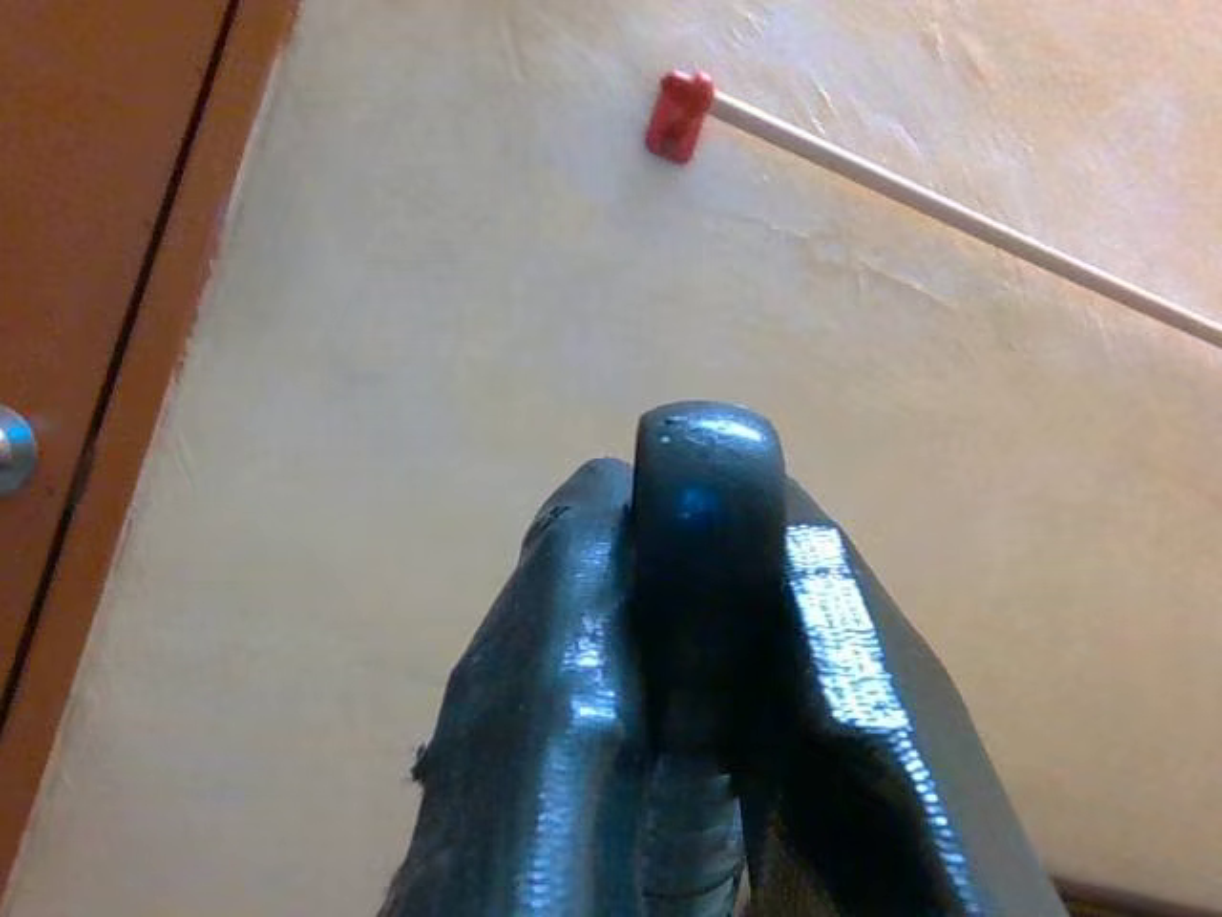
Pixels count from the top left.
(1) In the real world, how wide is the round black grip at (711,463)?
Solution: 1.3 centimeters
(2) Okay, the round black grip at (711,463) versus the metal shaft at (728,109): which one's closer to the camera?
Solution: the round black grip
(3) Guess the length of the round black grip at (711,463).
Solution: 3.3 centimeters
